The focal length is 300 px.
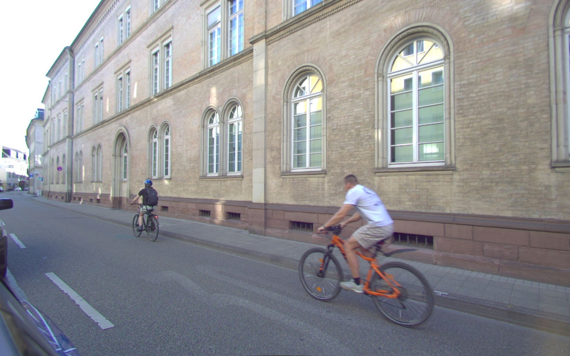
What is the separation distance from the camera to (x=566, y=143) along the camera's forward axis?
4.40m

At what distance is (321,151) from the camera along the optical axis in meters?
8.37

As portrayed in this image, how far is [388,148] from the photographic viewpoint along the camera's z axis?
6.44m

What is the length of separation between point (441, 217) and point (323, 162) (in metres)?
5.27

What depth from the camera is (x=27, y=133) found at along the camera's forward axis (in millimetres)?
62779

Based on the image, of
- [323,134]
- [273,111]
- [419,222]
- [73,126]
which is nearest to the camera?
[419,222]

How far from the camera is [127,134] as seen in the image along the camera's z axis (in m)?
17.7

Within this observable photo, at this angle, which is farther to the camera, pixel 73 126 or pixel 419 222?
pixel 73 126

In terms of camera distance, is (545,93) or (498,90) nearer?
(545,93)

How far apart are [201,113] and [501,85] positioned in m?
9.96

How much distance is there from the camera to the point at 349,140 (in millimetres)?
6949

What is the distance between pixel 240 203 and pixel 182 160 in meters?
4.49

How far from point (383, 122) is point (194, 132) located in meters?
8.40

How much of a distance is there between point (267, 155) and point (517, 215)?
5.99 metres

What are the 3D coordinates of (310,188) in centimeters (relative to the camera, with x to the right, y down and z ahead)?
(77, 30, 772)

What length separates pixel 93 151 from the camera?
23.2 meters

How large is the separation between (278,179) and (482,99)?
16.7ft

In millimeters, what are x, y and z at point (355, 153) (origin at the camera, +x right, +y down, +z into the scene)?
(1717, -524, 6807)

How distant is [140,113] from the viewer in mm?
16519

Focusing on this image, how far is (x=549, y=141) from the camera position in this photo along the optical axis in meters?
4.53

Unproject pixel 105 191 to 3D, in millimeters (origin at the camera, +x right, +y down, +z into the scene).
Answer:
(-12095, 966, 20500)

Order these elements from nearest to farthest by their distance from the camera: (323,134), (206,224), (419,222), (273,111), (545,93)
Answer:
(545,93)
(419,222)
(323,134)
(273,111)
(206,224)

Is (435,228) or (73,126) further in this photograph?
(73,126)
